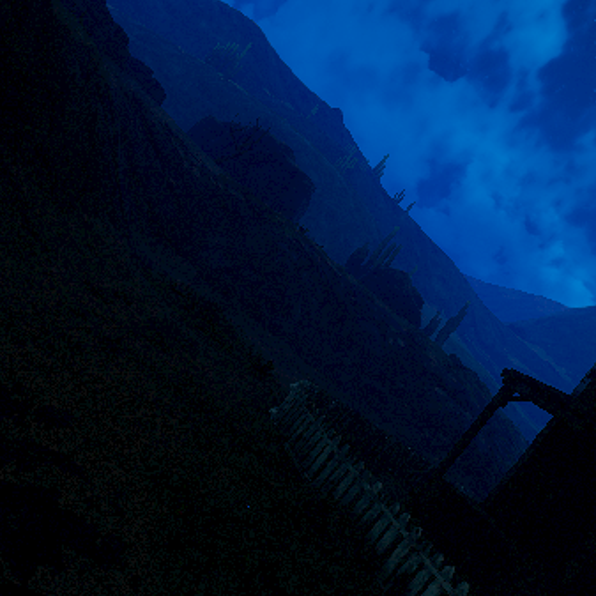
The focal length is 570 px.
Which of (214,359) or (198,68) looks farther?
(198,68)

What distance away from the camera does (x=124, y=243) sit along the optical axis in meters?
16.3

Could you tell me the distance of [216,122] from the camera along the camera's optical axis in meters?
44.1

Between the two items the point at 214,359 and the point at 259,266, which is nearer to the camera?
the point at 214,359

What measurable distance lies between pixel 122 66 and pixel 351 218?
39.2 meters

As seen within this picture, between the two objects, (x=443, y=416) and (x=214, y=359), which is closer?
(x=214, y=359)

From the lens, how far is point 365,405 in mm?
27800

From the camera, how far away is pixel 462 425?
30.6m

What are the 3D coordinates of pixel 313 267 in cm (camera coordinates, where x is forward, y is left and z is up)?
(3133, -77, 172)

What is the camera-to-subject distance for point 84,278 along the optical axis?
1086cm

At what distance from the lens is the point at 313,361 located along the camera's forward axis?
91.5 ft

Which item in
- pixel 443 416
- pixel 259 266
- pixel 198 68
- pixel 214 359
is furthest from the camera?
pixel 198 68

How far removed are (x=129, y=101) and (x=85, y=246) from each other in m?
16.7

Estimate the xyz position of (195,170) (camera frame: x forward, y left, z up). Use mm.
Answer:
(29694, 5583, 6889)

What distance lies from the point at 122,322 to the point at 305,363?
1737cm

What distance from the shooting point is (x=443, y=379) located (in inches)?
1303

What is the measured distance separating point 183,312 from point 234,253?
41.4 ft

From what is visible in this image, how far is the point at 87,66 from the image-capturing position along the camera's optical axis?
16591mm

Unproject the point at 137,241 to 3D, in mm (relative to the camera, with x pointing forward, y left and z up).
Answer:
(19008, 5590, 1972)

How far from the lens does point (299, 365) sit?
26191mm

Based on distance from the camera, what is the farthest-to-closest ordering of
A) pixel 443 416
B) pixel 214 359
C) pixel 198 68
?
1. pixel 198 68
2. pixel 443 416
3. pixel 214 359

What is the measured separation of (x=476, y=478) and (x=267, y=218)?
16528 mm

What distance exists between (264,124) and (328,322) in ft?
129
